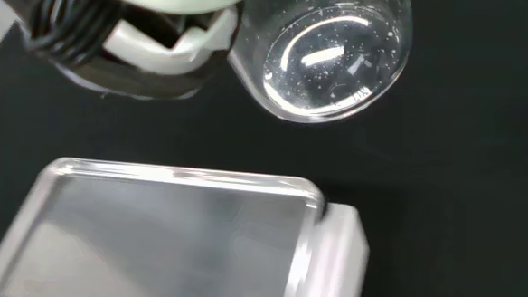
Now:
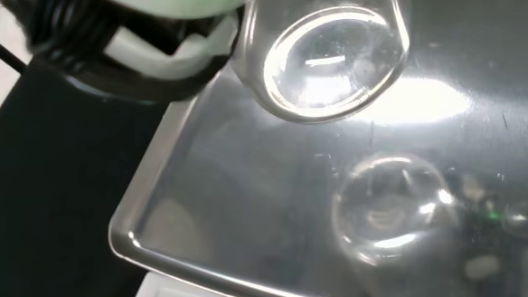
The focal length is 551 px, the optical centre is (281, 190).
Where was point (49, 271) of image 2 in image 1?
out of view
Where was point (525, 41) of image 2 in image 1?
[217, 259]
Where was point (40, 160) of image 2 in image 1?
out of view
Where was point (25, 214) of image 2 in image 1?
out of view
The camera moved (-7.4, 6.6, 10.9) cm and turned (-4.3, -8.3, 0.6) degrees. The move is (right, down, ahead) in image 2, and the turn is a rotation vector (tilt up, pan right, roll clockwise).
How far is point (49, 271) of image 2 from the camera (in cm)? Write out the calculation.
Match in image 1: out of view, so can't triangulate
Depth by eye: about 32.1 cm
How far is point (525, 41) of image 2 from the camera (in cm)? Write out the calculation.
Match in image 1: (217, 259)
Lens distortion: small
Corrected for the turn = (217, 259) rotated by (4.3, 8.3, -0.6) degrees = (298, 217)
Shift in x = 298 - 525 = -227 px
Pixels from centre = 298 - 281 = 17 px
Depth = (focal length * move right - pixels from centre * move ahead) / shift = (551 * (-7.4) - 17 * 10.9) / (-227) = (-4077.4 - 185.3) / (-227) = -4262.7 / (-227) = 18.8 cm
